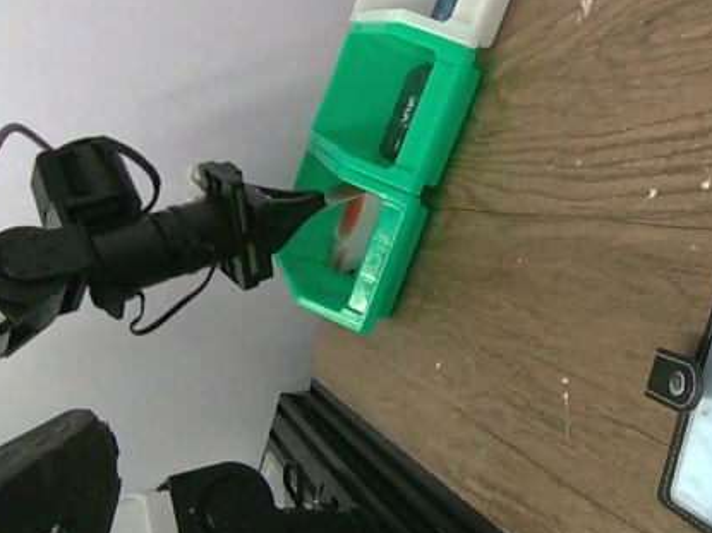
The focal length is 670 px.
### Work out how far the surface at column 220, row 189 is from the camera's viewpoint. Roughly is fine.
56 centimetres

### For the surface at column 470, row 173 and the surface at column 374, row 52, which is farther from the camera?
the surface at column 374, row 52

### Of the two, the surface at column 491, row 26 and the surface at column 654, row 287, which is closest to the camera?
the surface at column 654, row 287

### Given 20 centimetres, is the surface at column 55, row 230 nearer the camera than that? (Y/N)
N

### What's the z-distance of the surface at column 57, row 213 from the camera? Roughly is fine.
51 centimetres

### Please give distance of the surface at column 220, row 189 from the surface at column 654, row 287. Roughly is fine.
36 centimetres

